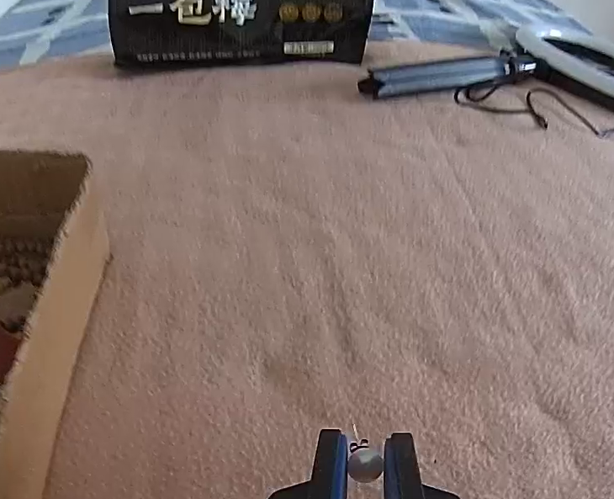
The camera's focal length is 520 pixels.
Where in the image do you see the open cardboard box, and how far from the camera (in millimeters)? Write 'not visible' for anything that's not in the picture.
(x=70, y=323), 212 millimetres
